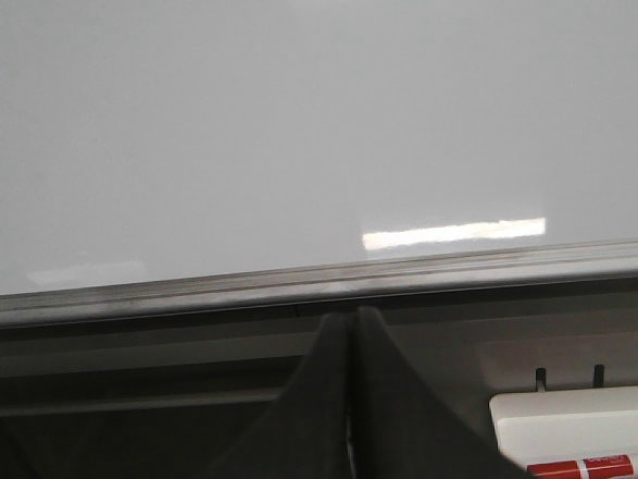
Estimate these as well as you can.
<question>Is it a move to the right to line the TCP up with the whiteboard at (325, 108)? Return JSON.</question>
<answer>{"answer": false}</answer>
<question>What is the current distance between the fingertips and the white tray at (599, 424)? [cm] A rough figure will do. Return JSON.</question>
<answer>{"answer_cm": 33}</answer>
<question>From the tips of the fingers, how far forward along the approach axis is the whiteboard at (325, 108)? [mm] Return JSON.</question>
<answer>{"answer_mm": 222}</answer>
